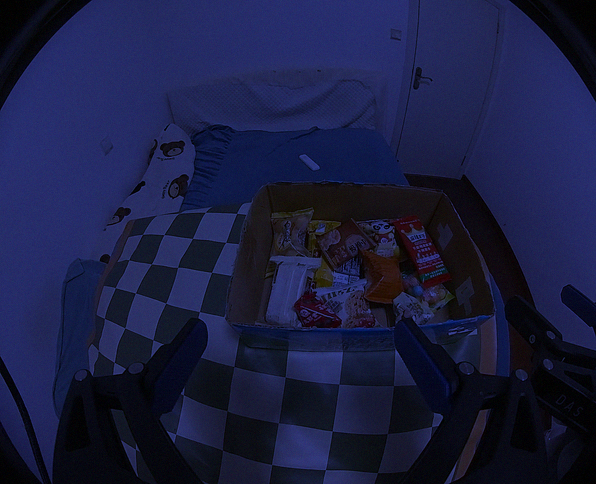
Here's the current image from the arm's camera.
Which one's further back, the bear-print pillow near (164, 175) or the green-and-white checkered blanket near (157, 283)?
The bear-print pillow is the more distant one.
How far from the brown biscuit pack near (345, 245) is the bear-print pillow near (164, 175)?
Just about 45.7 in.
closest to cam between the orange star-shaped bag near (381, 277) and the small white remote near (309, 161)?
That would be the orange star-shaped bag.
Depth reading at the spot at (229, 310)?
Roughly 9.4 in from the viewpoint.
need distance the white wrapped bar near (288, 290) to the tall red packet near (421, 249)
About 8.9 in apart.
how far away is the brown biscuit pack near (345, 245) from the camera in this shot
It's 14.0 in away.
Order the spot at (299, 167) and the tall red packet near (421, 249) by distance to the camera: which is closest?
The tall red packet near (421, 249) is nearer.
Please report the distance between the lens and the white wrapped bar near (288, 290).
I'd say 12.3 in.
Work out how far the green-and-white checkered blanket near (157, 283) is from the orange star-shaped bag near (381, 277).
I'd say 15.8 in.
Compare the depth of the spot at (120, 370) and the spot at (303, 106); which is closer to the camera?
The spot at (120, 370).
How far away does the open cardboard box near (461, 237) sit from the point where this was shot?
11.8 in.
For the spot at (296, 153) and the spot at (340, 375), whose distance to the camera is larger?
The spot at (296, 153) is further.
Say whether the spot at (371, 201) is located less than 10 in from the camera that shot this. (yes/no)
no
